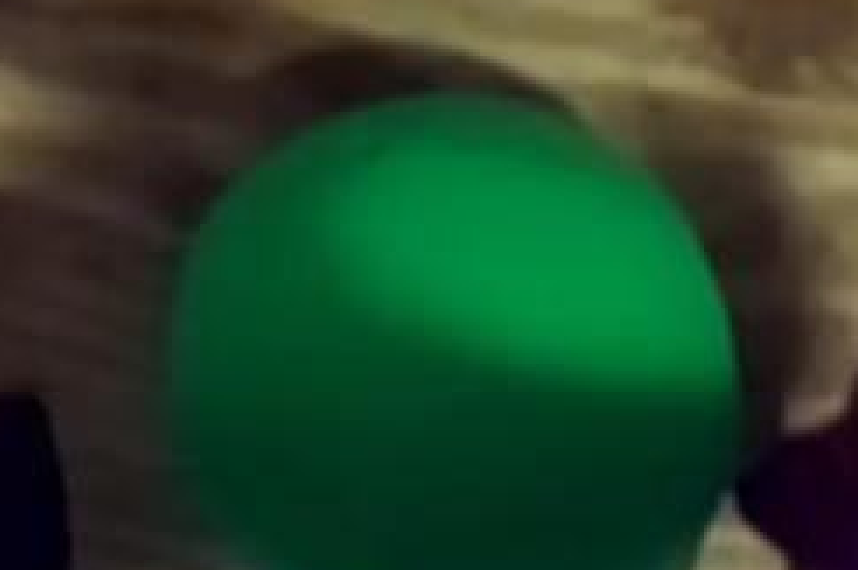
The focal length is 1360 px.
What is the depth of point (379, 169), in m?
0.14
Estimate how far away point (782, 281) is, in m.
0.19
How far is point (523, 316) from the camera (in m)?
0.13
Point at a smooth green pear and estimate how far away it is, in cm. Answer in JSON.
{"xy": [453, 372], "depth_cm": 13.3}
